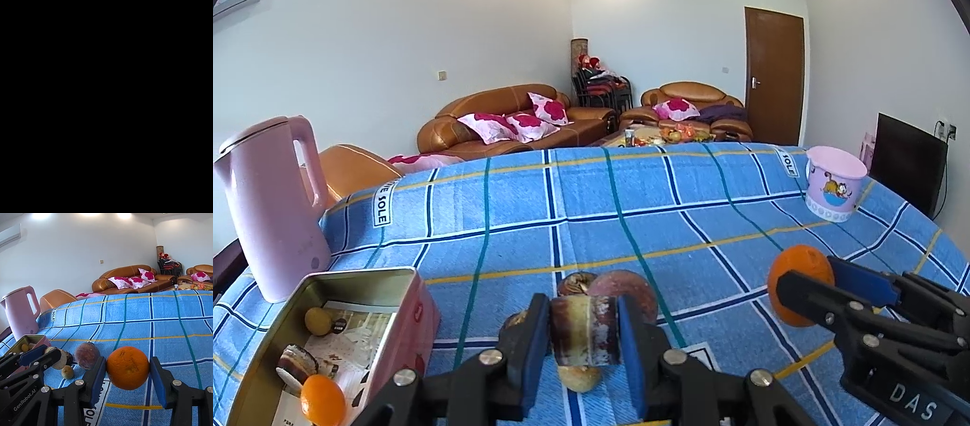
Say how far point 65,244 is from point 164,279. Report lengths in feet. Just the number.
8
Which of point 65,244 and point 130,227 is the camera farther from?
point 130,227
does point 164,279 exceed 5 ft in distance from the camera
yes
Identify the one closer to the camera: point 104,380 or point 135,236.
point 104,380
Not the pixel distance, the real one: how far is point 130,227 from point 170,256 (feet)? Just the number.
6
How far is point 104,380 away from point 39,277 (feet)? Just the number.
8
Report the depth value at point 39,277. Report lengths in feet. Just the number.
6
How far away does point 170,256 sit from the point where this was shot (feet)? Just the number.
11
